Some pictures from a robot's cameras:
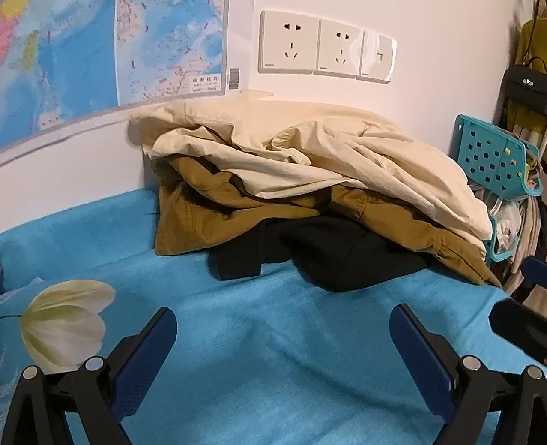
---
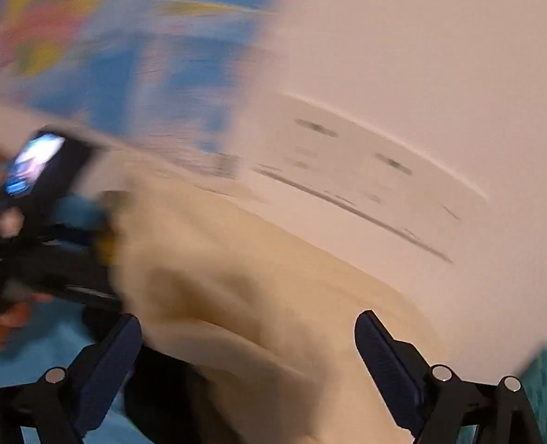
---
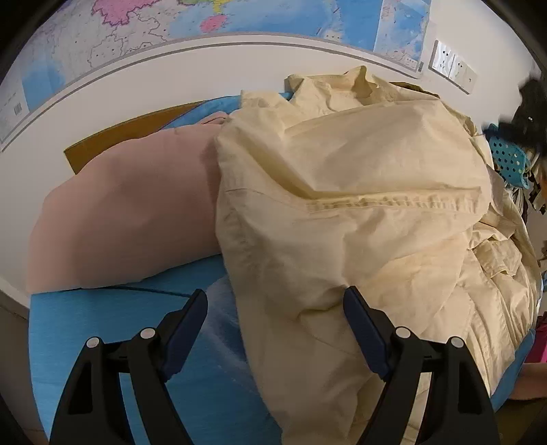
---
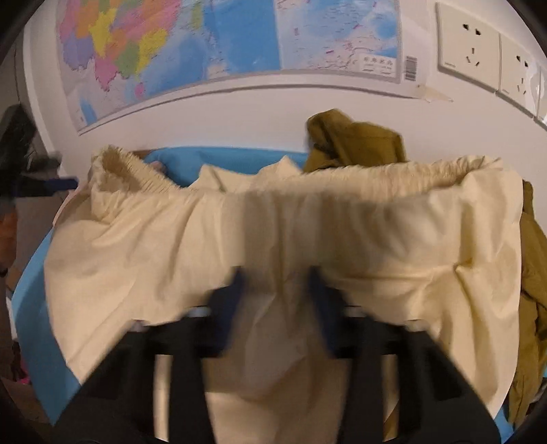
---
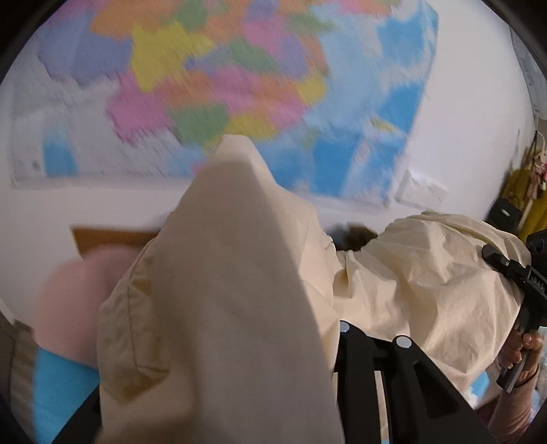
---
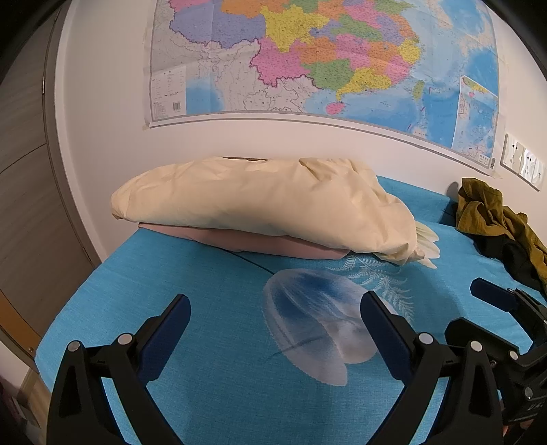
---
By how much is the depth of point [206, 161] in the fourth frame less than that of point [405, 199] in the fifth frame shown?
153 mm
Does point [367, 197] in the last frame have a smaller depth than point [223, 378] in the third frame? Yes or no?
No
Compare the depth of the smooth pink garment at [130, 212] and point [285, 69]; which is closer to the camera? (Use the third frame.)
The smooth pink garment at [130, 212]
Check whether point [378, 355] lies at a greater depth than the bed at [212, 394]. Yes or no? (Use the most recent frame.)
Yes
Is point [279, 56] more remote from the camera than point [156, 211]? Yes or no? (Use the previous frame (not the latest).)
No
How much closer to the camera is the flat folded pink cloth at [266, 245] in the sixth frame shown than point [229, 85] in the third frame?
57 mm
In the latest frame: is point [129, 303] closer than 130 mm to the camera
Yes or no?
No
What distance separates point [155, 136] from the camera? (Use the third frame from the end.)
Roughly 354 mm
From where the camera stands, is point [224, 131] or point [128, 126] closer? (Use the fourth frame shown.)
Point [224, 131]
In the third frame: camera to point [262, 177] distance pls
Roughly 139 mm
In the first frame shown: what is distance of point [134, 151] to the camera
Roughly 148 mm
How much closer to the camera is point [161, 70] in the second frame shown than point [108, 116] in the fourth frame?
53 mm
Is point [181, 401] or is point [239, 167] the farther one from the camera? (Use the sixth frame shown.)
Point [239, 167]
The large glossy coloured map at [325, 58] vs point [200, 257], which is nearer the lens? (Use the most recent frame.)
Point [200, 257]
